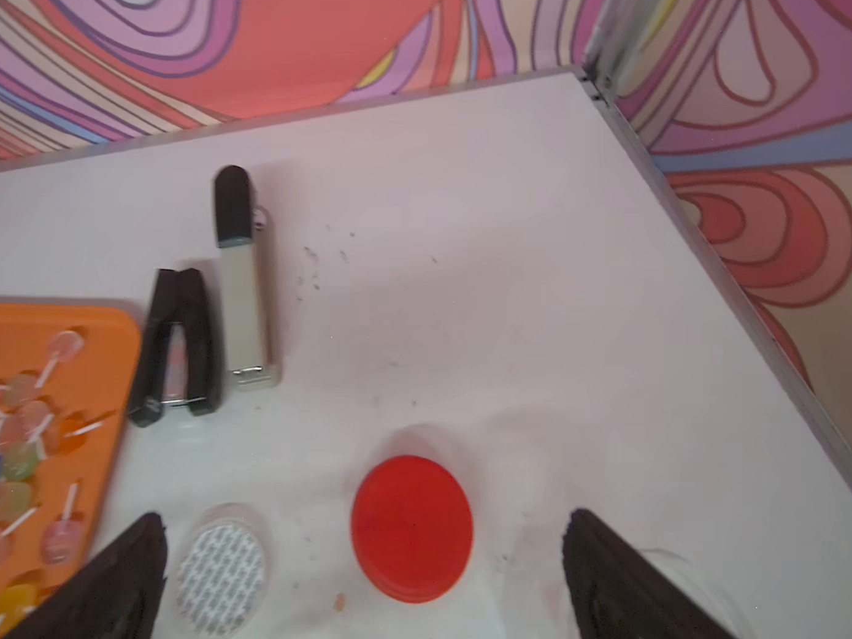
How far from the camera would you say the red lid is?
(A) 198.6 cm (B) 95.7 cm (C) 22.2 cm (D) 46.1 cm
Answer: C
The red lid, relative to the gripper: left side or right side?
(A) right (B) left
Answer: A
